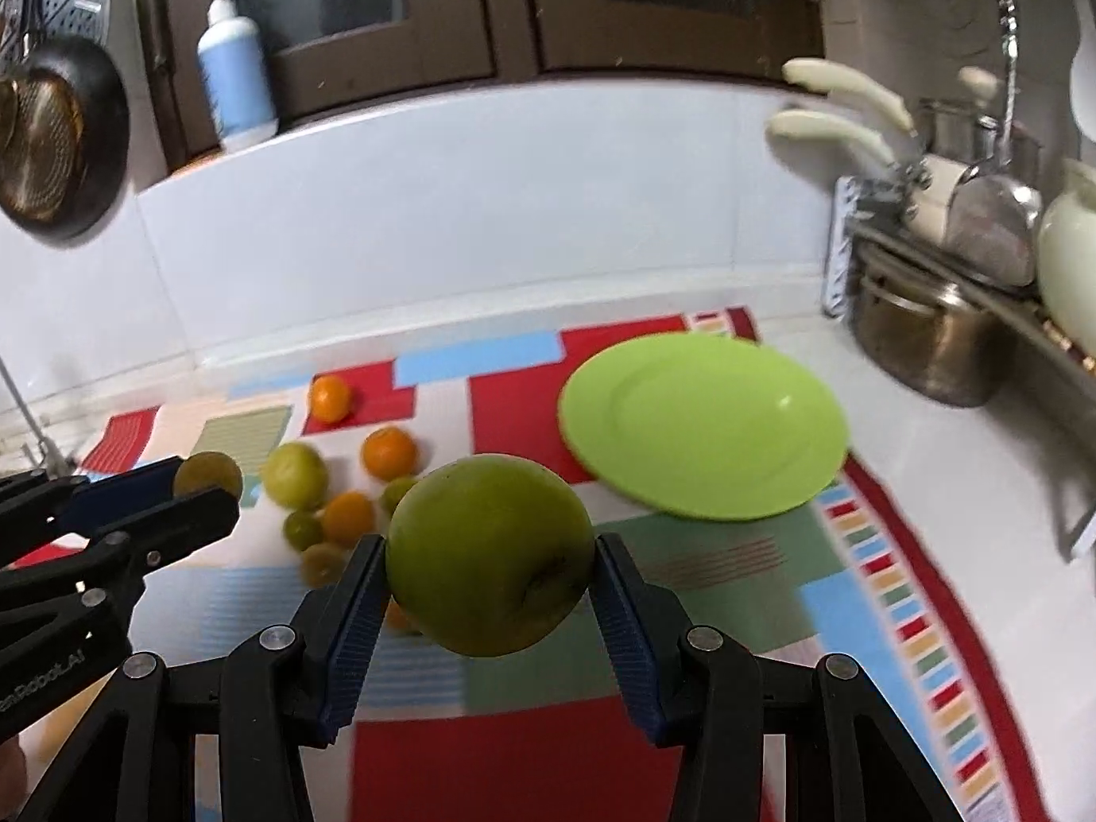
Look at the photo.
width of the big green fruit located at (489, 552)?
5 cm

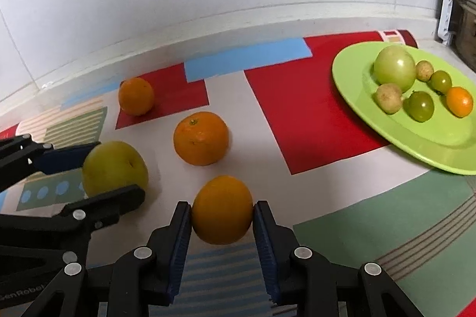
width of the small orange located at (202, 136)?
4 cm

